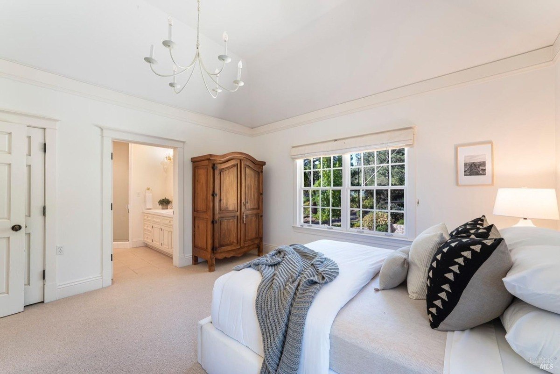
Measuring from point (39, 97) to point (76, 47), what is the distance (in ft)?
2.35

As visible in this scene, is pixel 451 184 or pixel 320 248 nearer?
pixel 320 248

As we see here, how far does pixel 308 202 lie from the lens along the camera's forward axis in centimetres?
428

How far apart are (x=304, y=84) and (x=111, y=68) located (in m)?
2.62

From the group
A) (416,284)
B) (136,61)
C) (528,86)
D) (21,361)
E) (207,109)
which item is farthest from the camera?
(207,109)

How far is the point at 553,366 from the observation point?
0.73m

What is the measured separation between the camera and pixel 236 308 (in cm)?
146

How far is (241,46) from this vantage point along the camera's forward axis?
3205 mm

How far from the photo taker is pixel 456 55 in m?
2.61

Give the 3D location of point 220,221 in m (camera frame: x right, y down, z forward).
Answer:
(-0.97, 0.56, 3.77)

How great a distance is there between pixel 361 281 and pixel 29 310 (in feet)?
11.2

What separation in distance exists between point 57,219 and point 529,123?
5350mm

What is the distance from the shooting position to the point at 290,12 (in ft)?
8.55

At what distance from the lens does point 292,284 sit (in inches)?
53.8

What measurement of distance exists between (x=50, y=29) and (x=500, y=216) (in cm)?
520

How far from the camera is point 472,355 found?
86cm

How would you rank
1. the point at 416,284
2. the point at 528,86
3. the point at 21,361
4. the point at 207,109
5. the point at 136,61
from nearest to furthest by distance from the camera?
the point at 416,284 < the point at 21,361 < the point at 528,86 < the point at 136,61 < the point at 207,109

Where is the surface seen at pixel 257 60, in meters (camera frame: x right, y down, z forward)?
(-0.33, -1.91, 3.46)

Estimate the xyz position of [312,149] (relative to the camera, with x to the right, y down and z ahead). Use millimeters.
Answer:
(571, -652, 4000)

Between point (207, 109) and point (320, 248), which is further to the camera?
point (207, 109)

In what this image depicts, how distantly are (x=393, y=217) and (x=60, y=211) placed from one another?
427 cm

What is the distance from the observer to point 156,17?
8.69 ft

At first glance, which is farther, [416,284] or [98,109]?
[98,109]
